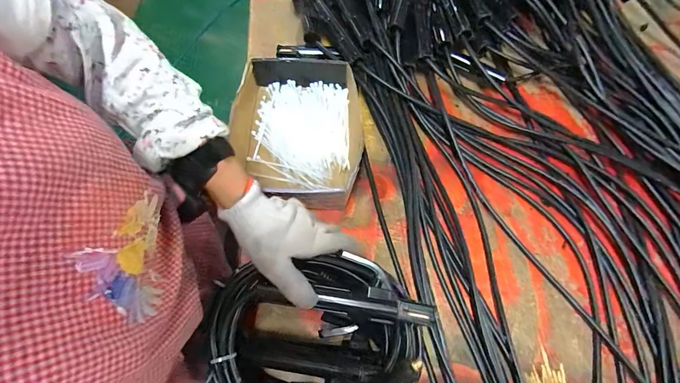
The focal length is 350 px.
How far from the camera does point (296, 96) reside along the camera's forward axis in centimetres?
61.8

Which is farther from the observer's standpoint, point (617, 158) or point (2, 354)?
point (617, 158)

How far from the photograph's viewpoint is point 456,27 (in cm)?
60.4

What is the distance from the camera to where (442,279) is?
1.654 feet

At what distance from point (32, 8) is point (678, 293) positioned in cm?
79.0

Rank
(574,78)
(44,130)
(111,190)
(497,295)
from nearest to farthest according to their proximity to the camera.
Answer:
(44,130) < (111,190) < (497,295) < (574,78)

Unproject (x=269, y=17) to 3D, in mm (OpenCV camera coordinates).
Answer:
(-146, -360, 714)

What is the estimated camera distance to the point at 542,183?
0.562 meters

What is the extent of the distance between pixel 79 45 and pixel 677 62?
3.219ft

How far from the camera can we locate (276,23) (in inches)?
27.90

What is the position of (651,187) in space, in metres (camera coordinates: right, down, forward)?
(0.497, -0.006, 0.550)

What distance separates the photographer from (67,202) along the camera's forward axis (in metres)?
0.213

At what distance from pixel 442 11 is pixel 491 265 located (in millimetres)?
448

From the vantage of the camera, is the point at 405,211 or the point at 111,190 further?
the point at 405,211

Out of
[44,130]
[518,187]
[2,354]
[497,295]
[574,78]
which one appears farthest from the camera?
[574,78]

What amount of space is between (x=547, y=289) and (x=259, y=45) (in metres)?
0.649

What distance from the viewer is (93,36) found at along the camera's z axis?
283 millimetres

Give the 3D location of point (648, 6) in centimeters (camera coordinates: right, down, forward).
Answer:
(60.8, -36.4, 68.1)

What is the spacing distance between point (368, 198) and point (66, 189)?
0.399 meters

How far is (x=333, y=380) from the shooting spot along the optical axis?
0.380 m

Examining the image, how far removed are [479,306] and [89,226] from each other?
46.0 cm

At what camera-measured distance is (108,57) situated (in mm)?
296

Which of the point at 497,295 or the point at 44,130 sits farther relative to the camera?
the point at 497,295
